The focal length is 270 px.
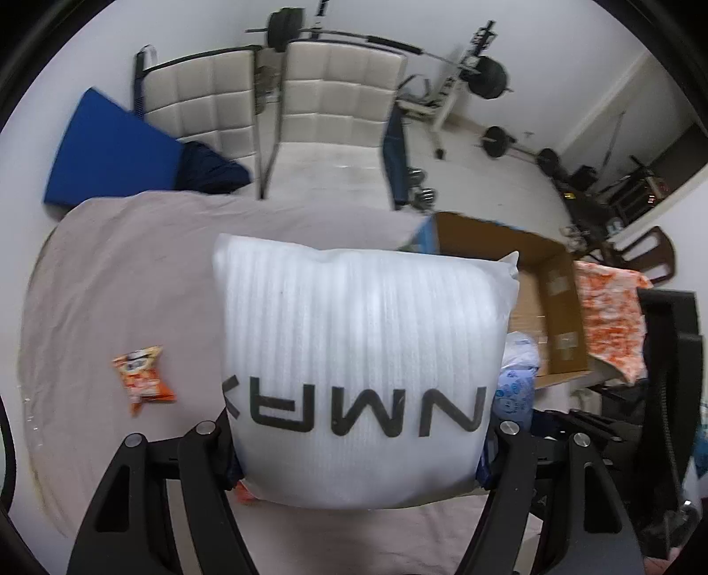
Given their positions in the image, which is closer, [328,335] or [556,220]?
[328,335]

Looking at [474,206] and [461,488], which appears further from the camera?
[474,206]

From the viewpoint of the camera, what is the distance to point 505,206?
1.688 metres

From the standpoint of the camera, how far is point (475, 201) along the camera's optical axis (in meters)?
1.610

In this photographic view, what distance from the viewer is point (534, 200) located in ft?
6.067

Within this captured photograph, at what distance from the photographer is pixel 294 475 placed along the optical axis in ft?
0.244

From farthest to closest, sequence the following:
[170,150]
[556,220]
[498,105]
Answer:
[556,220] > [498,105] > [170,150]

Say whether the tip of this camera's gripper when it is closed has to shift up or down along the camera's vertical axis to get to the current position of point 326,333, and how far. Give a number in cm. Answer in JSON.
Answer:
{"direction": "up", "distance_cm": 2.5}

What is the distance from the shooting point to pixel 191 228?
1.260ft

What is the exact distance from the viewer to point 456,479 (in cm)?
8.0

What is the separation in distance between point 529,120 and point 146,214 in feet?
9.252

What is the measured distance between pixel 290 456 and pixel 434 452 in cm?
4.7

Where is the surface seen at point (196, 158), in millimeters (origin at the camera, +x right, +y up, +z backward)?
(-505, 449, -673)

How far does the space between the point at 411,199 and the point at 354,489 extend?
153.2cm

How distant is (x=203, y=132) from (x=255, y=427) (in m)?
0.981

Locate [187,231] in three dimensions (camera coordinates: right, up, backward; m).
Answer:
(-0.278, 0.112, -0.380)

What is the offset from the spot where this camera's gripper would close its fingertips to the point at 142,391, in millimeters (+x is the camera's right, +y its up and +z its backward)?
(-284, -88, -135)

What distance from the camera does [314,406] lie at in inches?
2.81

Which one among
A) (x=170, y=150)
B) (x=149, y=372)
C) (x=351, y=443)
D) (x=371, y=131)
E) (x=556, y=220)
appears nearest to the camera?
(x=351, y=443)

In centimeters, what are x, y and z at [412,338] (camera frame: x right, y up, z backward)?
(1.7, -1.1, -7.7)

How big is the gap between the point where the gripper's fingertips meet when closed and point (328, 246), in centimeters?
32.3

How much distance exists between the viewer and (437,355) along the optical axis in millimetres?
77

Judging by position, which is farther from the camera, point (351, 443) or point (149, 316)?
point (149, 316)

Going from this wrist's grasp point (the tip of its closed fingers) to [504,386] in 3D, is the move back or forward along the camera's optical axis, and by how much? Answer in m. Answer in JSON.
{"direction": "forward", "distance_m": 0.026}

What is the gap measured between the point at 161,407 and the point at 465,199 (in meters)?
1.826

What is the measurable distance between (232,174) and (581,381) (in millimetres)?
1534

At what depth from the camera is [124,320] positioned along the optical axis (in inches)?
12.14
